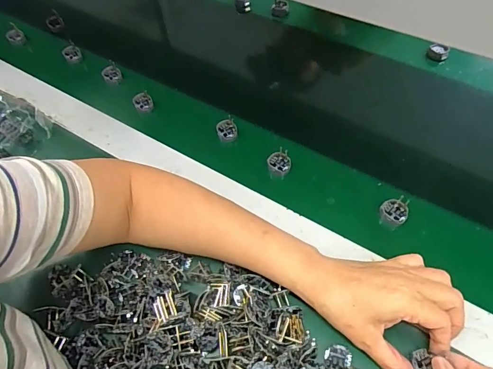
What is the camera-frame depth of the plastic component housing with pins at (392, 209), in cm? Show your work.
Opposite edges: (394, 198), (394, 227)
Physical size across the line of sight ≈ 3.3 cm
Size in pixels = 227 − 198 = 29 px
Focal length ≈ 370 px
Distance = focal length × physical size ÷ size in pixels = 370 × 3.3 ÷ 29 = 42.1 cm
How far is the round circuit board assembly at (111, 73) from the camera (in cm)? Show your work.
Opposite edges: (101, 74), (122, 74)
Physical size across the line of sight ≈ 3.3 cm
Size in pixels = 122 − 101 = 21 px
Distance = focal length × physical size ÷ size in pixels = 370 × 3.3 ÷ 21 = 58.1 cm
